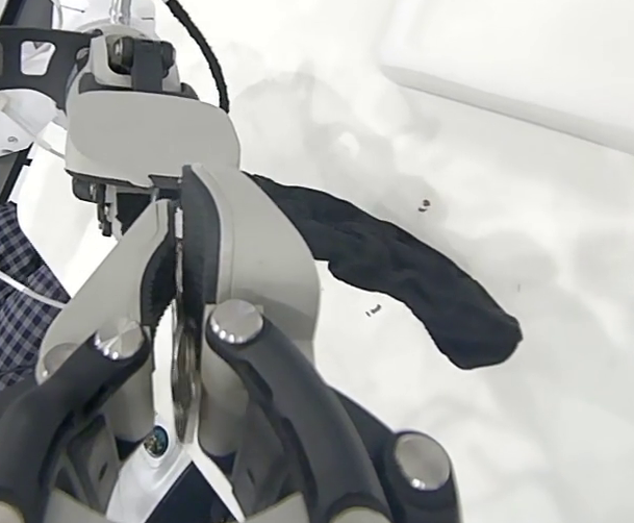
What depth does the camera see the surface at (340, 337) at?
15.6 inches
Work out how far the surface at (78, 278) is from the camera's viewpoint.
21.2 inches
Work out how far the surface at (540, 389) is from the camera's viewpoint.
13.3 inches
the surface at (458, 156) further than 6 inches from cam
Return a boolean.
true
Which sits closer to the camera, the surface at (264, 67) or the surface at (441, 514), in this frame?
the surface at (441, 514)
